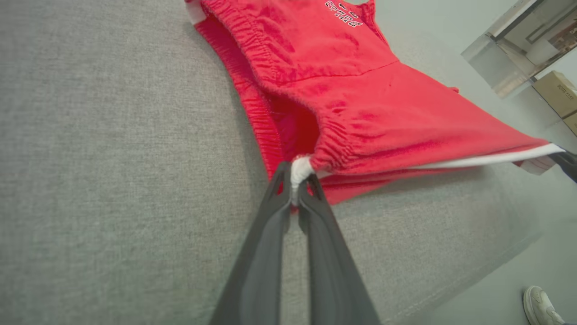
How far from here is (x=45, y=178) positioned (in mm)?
96

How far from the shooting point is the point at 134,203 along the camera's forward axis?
0.107 meters

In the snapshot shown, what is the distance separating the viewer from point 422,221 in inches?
7.14

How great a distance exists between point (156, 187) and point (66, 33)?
0.118m

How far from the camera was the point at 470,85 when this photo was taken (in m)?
0.395

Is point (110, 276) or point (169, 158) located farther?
point (169, 158)

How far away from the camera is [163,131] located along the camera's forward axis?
127 millimetres

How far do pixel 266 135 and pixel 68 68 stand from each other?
121mm

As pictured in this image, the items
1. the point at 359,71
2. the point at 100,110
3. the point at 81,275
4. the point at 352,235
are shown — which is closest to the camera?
the point at 81,275

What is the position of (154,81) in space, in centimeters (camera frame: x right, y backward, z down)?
(-8.5, -13.8, -4.9)

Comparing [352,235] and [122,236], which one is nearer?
[122,236]

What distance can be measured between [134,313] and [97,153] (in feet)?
0.255

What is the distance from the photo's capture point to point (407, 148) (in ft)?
0.511

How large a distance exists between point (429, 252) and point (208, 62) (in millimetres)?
225

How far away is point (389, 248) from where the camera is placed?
0.157m

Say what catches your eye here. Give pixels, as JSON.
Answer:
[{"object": "logo", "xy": [342, 14]}, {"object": "shoe", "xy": [540, 307]}]

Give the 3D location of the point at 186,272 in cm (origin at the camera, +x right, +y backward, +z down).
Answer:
(-5.0, -10.6, 5.6)

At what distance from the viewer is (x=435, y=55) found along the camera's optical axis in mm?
387
